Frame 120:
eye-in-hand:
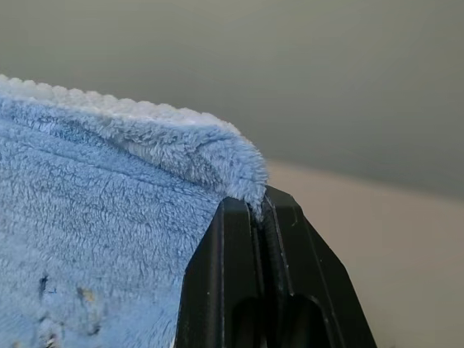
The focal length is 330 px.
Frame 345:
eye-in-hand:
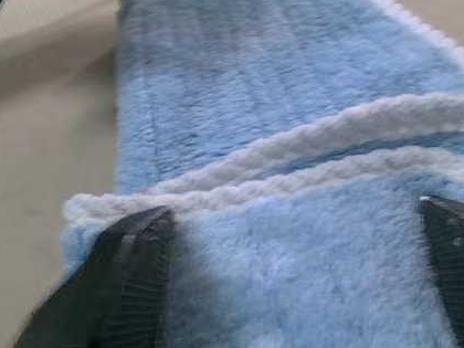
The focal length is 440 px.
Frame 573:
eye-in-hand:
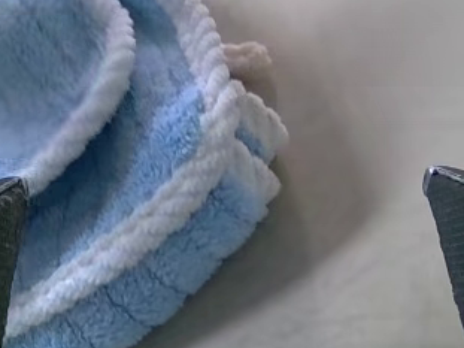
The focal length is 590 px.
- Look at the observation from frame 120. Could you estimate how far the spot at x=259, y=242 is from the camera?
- ~8.1 centimeters
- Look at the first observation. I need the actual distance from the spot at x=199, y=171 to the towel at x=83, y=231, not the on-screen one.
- ~5.2 centimeters
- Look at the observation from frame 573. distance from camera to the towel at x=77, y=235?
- ~14.6 centimeters
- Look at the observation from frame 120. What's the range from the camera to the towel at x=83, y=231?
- ~11.6 centimeters
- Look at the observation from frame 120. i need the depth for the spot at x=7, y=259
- ~12.9 centimeters
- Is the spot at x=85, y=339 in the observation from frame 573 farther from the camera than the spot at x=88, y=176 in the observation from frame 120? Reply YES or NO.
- YES
